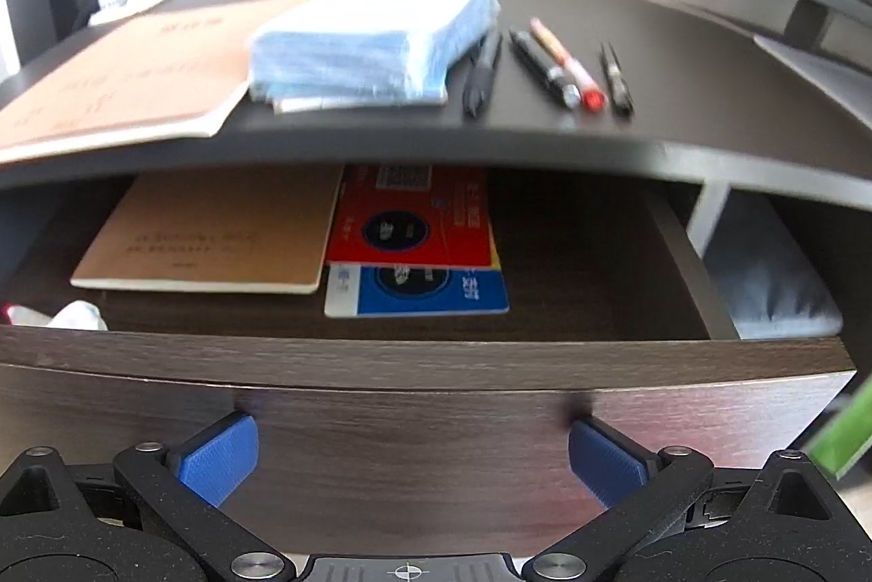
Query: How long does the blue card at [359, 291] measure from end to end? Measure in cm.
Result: It measures roughly 12 cm.
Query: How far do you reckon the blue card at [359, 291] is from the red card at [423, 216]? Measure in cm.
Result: It's about 9 cm.
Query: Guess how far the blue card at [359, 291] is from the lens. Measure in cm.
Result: Approximately 34 cm.
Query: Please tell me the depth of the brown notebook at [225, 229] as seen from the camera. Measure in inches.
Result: About 14 in.
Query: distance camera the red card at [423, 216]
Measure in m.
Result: Depth: 0.39 m.
